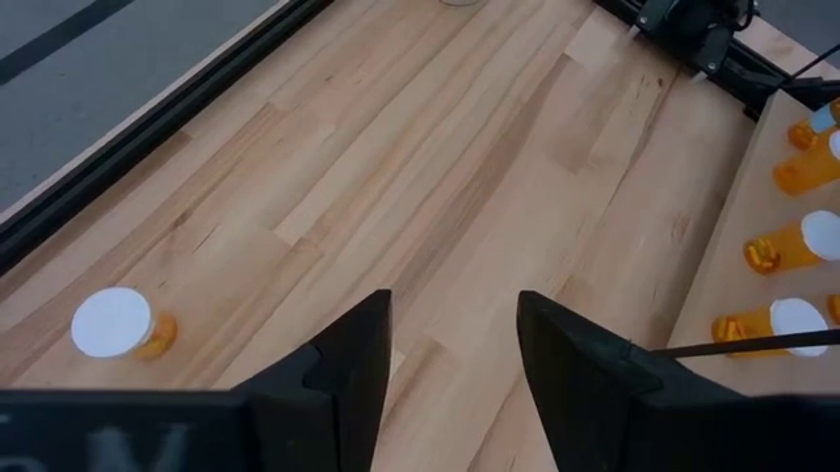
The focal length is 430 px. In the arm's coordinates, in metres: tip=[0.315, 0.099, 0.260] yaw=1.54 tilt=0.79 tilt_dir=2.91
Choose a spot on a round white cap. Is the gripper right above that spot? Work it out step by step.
Round white cap: at (820, 222)
Where the gripper would land: (370, 395)
Offset right in the picture ≈ 0.379 m
Offset up in the picture ≈ 0.141 m
Picture right, in the arm's axes = (cos(yaw), sin(yaw)) = (cos(1.54), sin(1.54)) = (0.031, 1.000)
Picture up, in the arm's axes = (-sin(yaw), cos(yaw)) = (-1.000, 0.031)
Move = offset right × picture right + offset up × picture up = 0.379 × (0.031, 1.000) + 0.141 × (-1.000, 0.031) = (-0.129, 0.383) m
Goal = tip + move = (0.315, 0.099) + (-0.129, 0.383) = (0.186, 0.482) m
Distance to move = √((-0.129)² + 0.383²) = 0.404 m
Lined up (within 0.02 m)? 0.404 ≥ 0.02, so no
